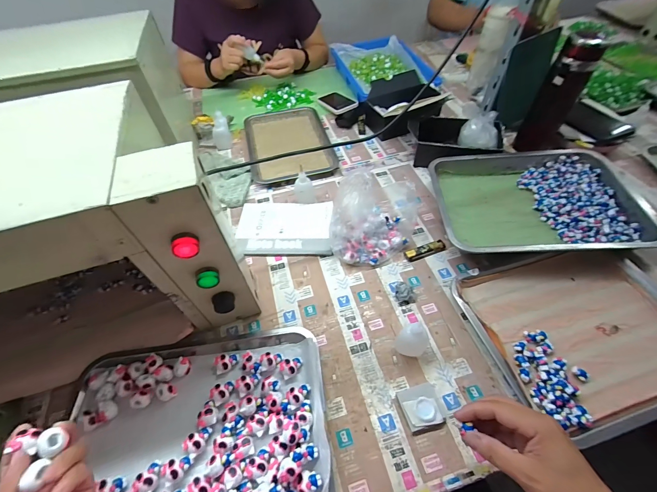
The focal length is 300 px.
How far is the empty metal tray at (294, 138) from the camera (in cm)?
81.0
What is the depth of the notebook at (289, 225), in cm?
62.9
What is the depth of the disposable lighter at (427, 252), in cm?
57.7
